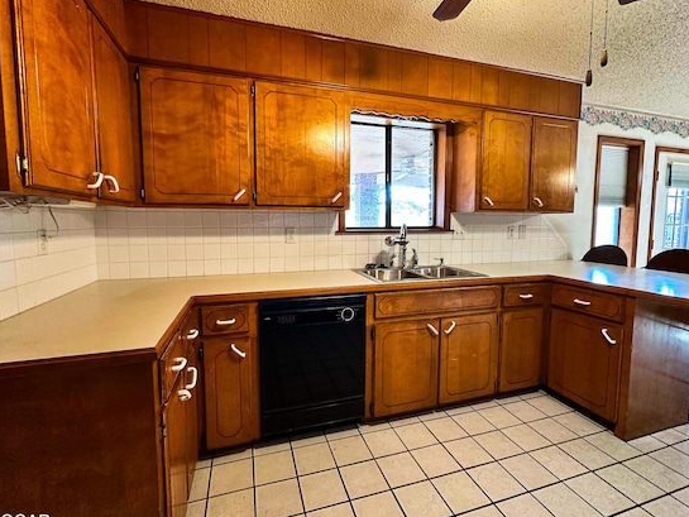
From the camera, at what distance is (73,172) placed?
124cm

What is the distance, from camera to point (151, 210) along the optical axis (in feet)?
7.23

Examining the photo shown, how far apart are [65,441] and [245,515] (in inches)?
34.5

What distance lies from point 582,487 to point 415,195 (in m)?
2.08

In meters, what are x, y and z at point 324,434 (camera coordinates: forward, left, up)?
(2.13, 0.12, -1.05)

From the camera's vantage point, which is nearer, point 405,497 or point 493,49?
point 405,497

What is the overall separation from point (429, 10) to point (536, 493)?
2.50m

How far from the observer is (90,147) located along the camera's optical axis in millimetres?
1368

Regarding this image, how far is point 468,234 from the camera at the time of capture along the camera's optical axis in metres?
2.96

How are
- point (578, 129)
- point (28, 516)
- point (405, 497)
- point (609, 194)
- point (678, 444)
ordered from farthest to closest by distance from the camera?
point (609, 194), point (578, 129), point (678, 444), point (405, 497), point (28, 516)

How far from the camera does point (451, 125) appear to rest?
274 centimetres

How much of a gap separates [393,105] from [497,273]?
1380 millimetres

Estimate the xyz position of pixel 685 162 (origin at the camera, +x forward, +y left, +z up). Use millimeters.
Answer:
(3800, -3795, 1074)

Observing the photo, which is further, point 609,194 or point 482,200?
point 609,194

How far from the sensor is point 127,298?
1.67 metres

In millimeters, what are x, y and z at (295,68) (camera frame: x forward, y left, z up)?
(2068, 297, 1150)

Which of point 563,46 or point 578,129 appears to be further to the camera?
point 578,129

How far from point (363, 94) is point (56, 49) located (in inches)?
63.1

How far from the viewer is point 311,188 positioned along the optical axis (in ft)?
7.18

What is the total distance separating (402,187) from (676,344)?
2.03 metres

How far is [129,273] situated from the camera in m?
2.18

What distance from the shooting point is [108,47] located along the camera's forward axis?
60.6 inches

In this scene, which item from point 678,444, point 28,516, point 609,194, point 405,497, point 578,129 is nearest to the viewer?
point 28,516
